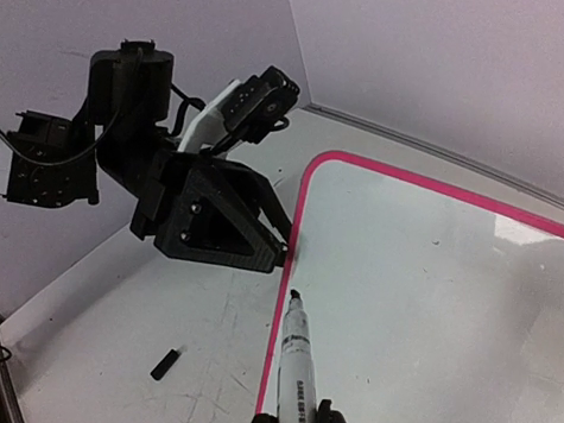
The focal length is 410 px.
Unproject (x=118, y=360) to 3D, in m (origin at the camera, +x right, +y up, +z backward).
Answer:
(-0.207, -0.185, -0.462)

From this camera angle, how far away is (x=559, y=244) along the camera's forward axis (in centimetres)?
15.9

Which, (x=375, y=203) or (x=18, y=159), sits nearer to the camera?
(x=375, y=203)

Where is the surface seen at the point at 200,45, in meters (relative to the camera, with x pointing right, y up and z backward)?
(-0.142, 0.286, -0.661)

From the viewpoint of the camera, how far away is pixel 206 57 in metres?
0.677

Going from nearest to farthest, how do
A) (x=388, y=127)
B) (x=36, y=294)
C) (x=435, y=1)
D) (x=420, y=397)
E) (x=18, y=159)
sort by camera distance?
(x=420, y=397)
(x=18, y=159)
(x=435, y=1)
(x=36, y=294)
(x=388, y=127)

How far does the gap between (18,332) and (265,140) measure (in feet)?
1.795

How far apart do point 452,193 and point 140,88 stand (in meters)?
0.228

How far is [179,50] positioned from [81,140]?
1.303 feet

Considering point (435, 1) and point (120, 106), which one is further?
point (435, 1)

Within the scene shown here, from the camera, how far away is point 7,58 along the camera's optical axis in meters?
0.459

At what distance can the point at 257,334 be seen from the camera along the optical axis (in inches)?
17.78

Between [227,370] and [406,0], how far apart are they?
0.552 metres

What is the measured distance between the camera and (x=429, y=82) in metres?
0.595

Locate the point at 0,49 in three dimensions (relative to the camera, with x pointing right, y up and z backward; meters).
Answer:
(-0.390, 0.227, -0.446)

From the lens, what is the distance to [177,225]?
26.4 centimetres

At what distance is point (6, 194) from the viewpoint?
0.912 ft

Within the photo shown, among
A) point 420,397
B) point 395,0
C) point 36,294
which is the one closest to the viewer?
point 420,397

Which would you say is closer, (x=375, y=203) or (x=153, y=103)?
(x=375, y=203)

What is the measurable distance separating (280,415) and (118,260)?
1.892 ft

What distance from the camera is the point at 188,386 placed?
16.43 inches

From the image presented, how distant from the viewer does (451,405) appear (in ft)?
0.648

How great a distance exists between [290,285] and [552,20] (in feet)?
1.410
